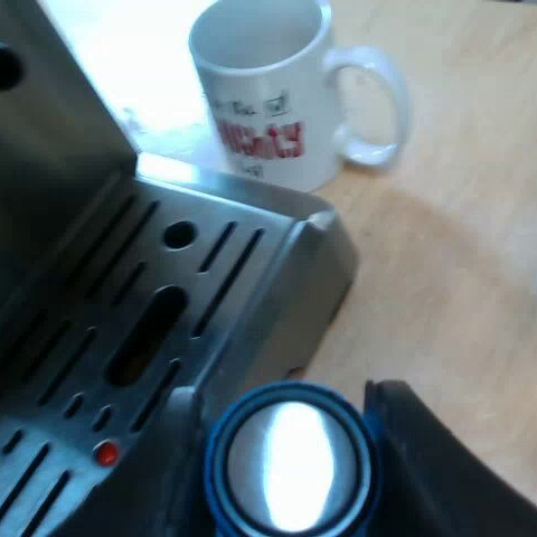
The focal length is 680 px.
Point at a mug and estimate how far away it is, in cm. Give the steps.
Pixel: (256, 36)
Endpoints: (211, 111), (388, 57)
Apparent span = √((388 − 211)² + (111 − 57)²) = 185 px
True span ≈ 10.1 cm
Distance = focal length × true span / apparent span = 680 × 10.1 / 185 = 37.1 cm
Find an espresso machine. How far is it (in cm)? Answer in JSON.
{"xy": [114, 307], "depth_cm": 32.0}
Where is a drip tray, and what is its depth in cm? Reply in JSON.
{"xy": [201, 280], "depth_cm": 31.9}
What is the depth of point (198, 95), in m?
0.500
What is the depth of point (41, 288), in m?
0.336
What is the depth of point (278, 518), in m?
0.094
